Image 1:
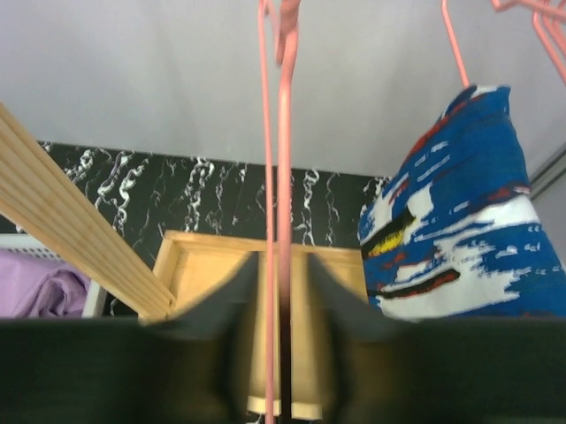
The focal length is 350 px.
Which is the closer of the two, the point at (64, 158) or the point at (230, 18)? point at (230, 18)
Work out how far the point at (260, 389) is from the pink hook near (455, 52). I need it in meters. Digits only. 0.512
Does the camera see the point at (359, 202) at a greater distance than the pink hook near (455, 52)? Yes
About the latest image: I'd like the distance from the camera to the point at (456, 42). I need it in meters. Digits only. 0.422
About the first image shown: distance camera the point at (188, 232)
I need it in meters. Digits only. 0.550
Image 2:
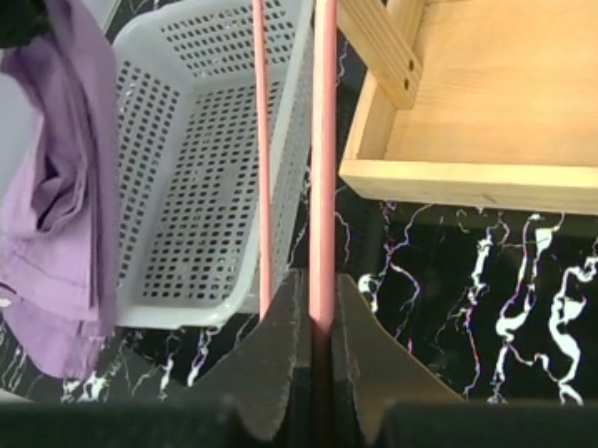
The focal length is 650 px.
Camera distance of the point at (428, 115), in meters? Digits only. 0.608
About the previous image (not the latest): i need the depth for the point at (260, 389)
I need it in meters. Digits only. 0.478
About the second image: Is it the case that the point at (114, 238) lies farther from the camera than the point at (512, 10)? No
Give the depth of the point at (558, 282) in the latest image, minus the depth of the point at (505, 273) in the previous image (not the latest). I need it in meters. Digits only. 0.281
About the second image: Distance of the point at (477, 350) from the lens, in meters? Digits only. 0.507
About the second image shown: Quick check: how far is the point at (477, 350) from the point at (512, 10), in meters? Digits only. 0.324
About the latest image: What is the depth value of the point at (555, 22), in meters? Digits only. 0.575
